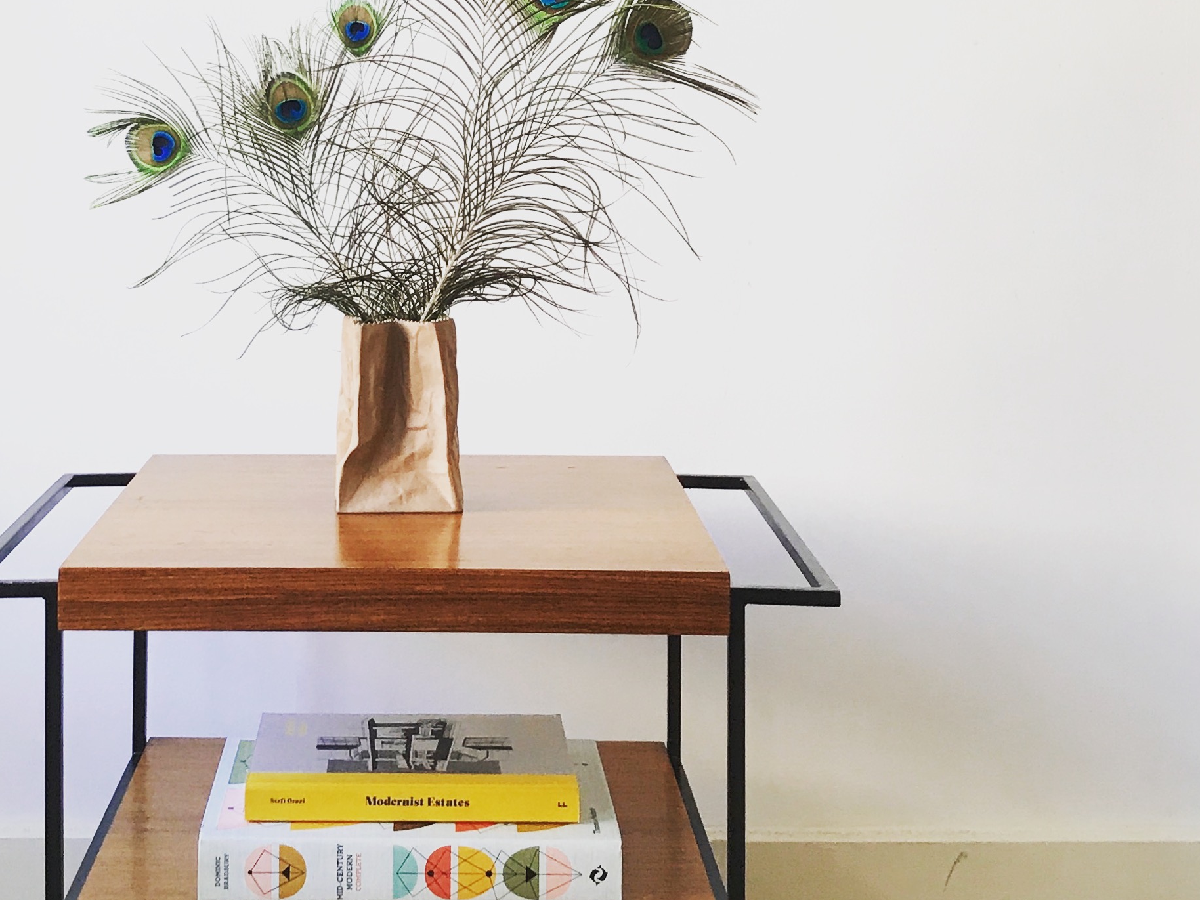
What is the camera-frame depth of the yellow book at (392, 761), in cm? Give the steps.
Edge pixels: (248, 765), (574, 768)
Real size parallel to the image plane ≈ 28.9 cm
Size in pixels = √((574 - 248)² + (768 - 765)²) = 326 px
Focal length ≈ 1630 px
Distance = focal length × real size / size in pixels = 1630 × 28.9 / 326 = 144.5 cm
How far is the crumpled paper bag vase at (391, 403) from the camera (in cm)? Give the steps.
Edge pixels: (400, 321), (398, 513)
Real size parallel to the image plane ≈ 17.0 cm
Size in pixels = √((400 - 398)² + (513 - 321)²) = 192 px
Distance = focal length × real size / size in pixels = 1630 × 17.0 / 192 = 144.3 cm
